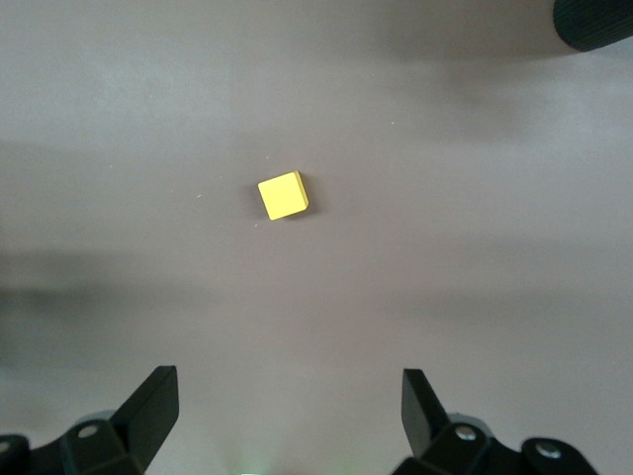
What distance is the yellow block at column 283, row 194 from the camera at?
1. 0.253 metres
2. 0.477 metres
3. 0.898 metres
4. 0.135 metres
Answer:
2
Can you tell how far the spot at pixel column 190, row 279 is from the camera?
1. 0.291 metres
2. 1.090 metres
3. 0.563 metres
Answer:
3
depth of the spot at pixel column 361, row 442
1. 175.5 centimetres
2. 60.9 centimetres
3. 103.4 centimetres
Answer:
2
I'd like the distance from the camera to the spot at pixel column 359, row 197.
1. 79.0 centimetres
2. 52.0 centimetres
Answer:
2
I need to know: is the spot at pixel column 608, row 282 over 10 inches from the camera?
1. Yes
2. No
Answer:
1
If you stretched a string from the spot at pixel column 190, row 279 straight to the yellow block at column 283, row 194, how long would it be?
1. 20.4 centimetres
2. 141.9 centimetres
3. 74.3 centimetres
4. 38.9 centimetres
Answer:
1
